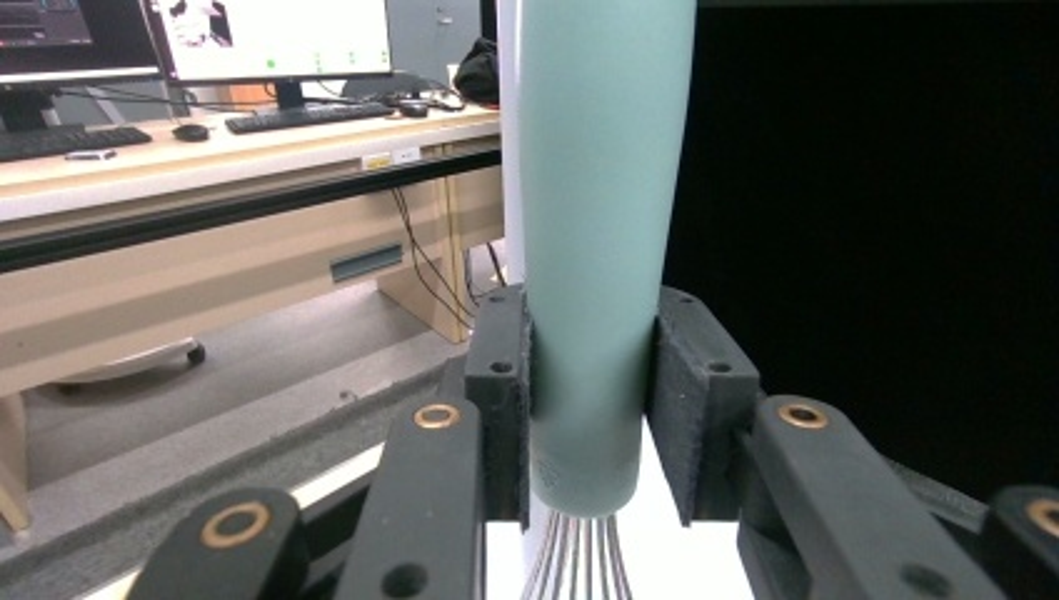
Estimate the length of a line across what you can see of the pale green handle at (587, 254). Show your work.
Real size ≈ 2.3 cm
Opposite edges: (526, 252), (663, 258)
Size in pixels = √((663 - 526)² + (258 - 252)²) = 137 px
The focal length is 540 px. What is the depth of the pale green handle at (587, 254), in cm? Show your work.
Depth = focal length · real size / size in pixels = 540 · 2.3 / 137 = 9.1 cm
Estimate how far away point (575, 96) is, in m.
0.077
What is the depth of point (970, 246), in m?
0.684
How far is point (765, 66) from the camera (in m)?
0.818
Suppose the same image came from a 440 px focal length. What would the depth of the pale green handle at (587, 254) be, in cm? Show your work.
Depth = focal length · real size / size in pixels = 440 · 2.3 / 137 = 7.4 cm
